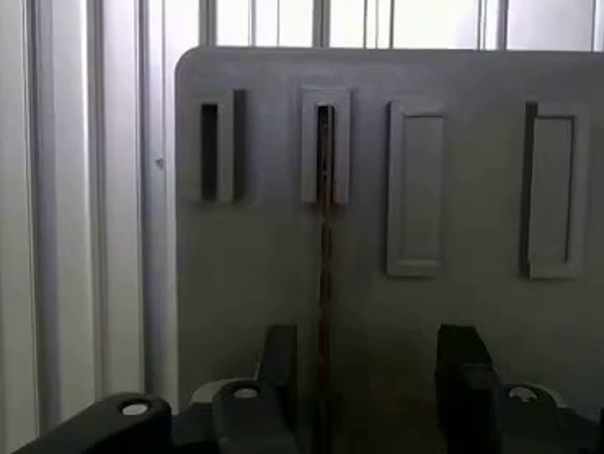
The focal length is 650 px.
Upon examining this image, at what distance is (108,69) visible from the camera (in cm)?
22.5

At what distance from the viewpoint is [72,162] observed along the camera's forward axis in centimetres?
23.1

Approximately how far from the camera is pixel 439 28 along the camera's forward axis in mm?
216

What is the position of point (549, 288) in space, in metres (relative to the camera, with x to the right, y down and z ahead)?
(0.085, 0.021, 0.223)

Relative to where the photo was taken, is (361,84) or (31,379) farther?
(31,379)

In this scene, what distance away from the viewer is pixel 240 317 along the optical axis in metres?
0.23

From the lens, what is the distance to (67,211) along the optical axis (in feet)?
0.77

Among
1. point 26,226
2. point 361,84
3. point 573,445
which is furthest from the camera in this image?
point 26,226

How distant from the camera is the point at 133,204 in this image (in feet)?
0.76

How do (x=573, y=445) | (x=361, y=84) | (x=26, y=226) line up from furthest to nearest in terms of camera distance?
(x=26, y=226)
(x=361, y=84)
(x=573, y=445)

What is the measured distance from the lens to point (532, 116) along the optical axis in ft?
0.68

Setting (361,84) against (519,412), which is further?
(361,84)

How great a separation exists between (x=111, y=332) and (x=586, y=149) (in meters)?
0.18

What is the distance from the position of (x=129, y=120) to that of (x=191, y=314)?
0.07 m

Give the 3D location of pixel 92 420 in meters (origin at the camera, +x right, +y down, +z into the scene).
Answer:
(-0.033, 0.030, 0.104)

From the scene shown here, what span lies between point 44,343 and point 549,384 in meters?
0.18

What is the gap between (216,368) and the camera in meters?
0.23

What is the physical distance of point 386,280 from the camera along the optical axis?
0.737ft

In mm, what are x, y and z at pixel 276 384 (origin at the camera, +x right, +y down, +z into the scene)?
(-5, 29, 122)

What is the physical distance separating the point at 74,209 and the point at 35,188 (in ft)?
0.05

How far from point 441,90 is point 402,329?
83mm

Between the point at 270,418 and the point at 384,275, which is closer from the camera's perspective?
the point at 270,418
